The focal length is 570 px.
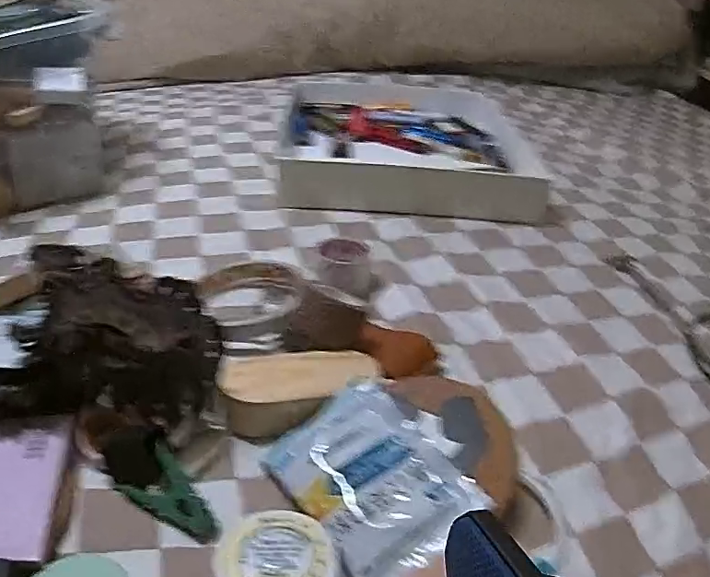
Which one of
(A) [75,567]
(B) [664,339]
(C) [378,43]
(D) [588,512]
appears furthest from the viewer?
(C) [378,43]

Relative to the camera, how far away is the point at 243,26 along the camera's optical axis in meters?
0.883

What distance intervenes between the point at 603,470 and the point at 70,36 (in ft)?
1.630

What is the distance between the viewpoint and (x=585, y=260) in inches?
17.44

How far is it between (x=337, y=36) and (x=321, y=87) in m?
0.253

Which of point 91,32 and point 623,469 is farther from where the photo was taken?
point 91,32

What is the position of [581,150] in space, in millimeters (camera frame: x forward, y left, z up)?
(679, -298, 177)

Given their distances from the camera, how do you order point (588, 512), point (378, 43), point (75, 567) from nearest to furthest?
point (75, 567)
point (588, 512)
point (378, 43)

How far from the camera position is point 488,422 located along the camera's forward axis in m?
0.250

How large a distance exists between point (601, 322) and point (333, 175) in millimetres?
244

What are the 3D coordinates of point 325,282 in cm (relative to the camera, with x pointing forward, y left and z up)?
(36.9, 1.9, 0.4)

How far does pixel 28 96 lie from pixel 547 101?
2.493ft

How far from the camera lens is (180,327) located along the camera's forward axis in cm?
24.1

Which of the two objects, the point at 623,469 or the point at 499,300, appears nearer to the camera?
the point at 623,469

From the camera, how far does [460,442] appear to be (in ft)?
0.792

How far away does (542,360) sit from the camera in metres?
0.330

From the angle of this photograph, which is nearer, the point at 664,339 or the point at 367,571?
the point at 367,571

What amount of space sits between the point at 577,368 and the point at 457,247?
15.3cm

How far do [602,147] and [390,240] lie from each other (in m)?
0.432

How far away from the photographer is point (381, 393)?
258 mm

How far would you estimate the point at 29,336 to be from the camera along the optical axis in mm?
229

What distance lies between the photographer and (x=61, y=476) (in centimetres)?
21.7

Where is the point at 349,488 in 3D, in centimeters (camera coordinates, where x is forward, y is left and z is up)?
(22.2, 0.0, -8.0)
